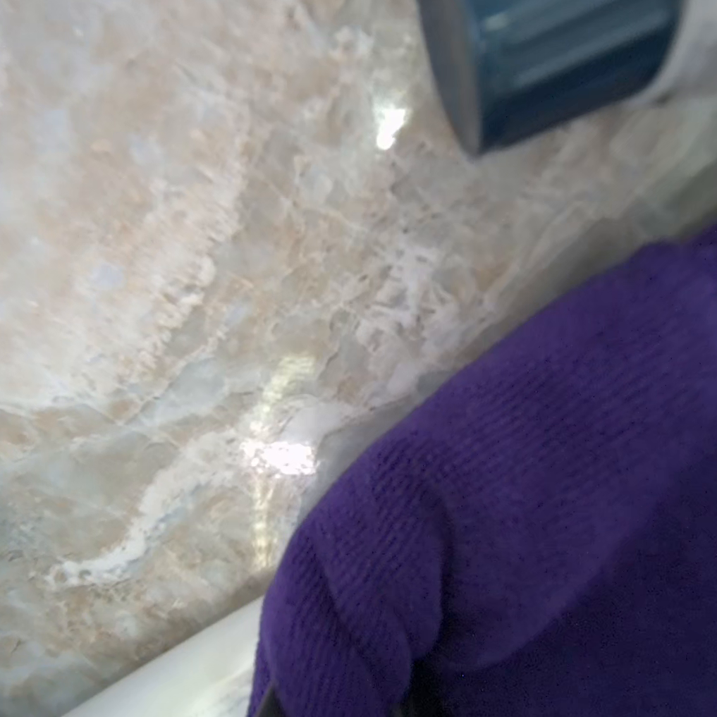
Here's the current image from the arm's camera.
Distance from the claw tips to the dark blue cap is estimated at 9.6 cm.
